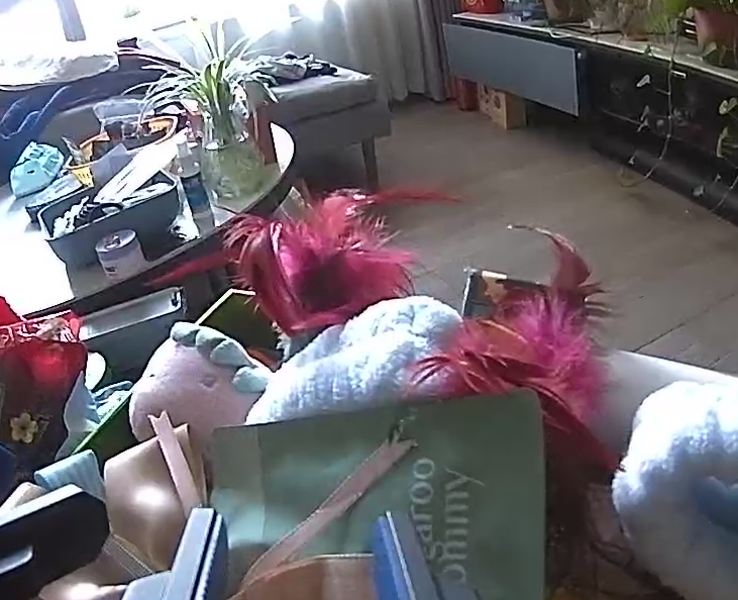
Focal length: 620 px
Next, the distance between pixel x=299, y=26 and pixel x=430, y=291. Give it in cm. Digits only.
143
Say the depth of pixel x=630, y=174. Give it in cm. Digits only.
171
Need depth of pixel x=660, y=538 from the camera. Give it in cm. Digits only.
14
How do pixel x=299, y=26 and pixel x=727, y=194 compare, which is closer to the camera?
pixel x=727, y=194
